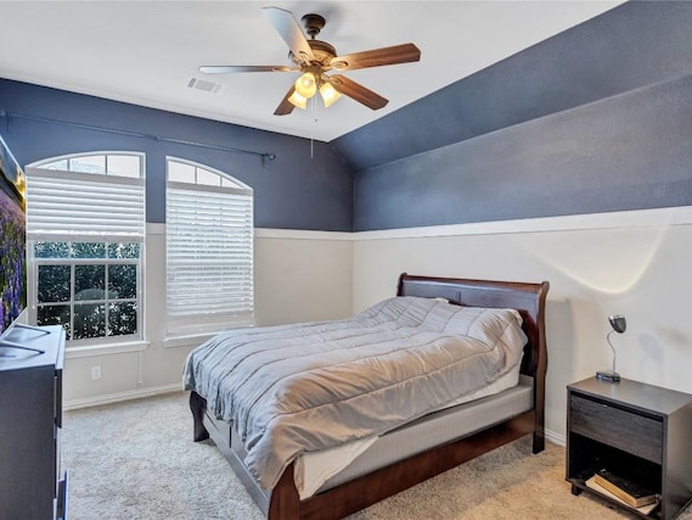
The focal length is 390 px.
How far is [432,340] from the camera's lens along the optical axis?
273 centimetres

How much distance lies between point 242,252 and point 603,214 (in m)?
3.46

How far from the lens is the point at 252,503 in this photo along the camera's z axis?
2255 millimetres

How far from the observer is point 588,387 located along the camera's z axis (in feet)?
7.77

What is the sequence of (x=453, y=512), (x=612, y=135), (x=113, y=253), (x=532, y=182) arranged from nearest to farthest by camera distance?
(x=453, y=512) < (x=612, y=135) < (x=532, y=182) < (x=113, y=253)

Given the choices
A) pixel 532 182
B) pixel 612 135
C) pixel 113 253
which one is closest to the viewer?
pixel 612 135

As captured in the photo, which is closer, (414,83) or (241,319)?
(414,83)

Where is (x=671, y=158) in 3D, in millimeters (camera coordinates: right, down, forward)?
(2051, -635, 2410)

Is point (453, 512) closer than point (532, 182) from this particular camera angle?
Yes

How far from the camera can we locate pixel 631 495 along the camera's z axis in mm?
2113

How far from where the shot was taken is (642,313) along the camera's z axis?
8.26 feet

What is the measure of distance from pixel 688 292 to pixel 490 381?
1.30 m

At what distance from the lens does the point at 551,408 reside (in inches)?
120

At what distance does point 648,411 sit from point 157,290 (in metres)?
4.01

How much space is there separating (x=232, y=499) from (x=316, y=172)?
3717 mm

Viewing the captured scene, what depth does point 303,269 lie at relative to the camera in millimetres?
4923

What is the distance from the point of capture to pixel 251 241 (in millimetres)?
4511

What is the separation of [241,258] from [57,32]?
2.45 m

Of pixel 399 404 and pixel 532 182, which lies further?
pixel 532 182

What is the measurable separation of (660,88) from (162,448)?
13.5 ft

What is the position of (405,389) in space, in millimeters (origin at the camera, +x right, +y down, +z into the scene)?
(340, 731, 2222)

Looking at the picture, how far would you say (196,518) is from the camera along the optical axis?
2123 mm

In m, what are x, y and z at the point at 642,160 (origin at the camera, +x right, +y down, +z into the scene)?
(1.97, -0.66, 2.55)
